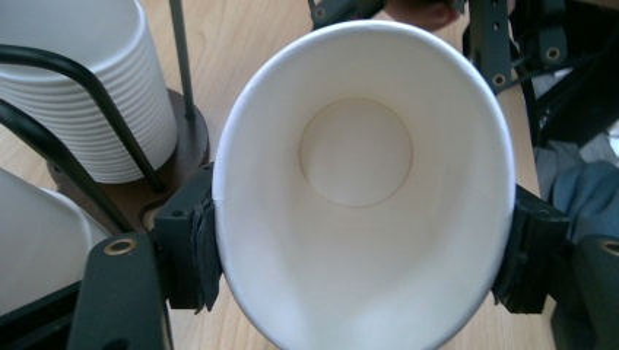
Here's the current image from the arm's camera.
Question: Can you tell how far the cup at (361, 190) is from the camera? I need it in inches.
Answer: About 5 in.

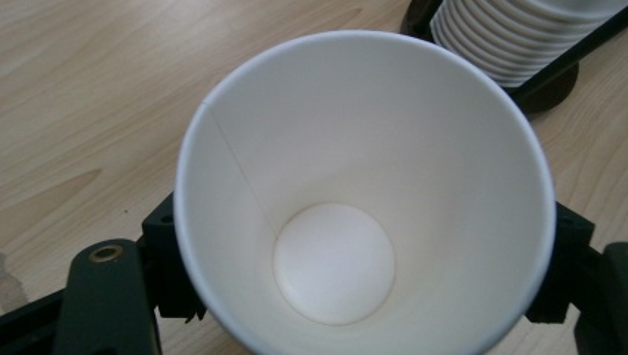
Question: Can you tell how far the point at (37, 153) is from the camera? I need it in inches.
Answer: About 6 in.

